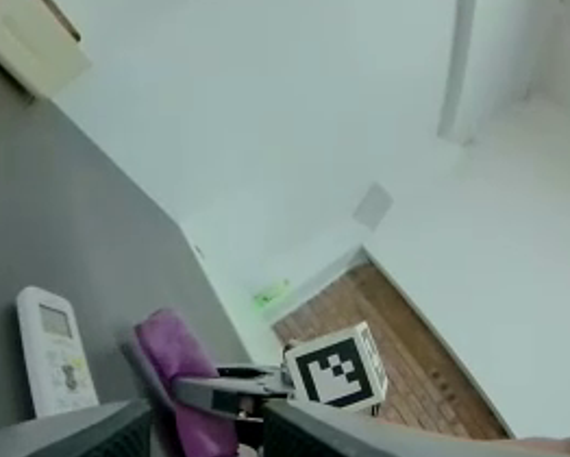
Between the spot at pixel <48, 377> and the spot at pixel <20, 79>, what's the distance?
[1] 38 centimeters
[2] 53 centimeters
2

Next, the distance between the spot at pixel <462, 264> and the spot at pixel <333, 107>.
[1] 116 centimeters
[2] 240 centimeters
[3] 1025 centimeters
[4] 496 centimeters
1

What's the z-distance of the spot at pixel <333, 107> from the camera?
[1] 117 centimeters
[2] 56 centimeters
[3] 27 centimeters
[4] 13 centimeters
1

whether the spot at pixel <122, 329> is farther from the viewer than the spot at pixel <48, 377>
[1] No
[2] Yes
2

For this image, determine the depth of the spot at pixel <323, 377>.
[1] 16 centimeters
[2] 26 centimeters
2

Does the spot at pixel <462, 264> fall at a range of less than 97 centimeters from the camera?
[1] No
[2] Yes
1

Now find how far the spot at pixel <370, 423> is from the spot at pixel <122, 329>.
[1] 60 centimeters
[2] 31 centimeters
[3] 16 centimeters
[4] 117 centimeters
2

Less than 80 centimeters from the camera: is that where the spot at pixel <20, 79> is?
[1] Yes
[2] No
1

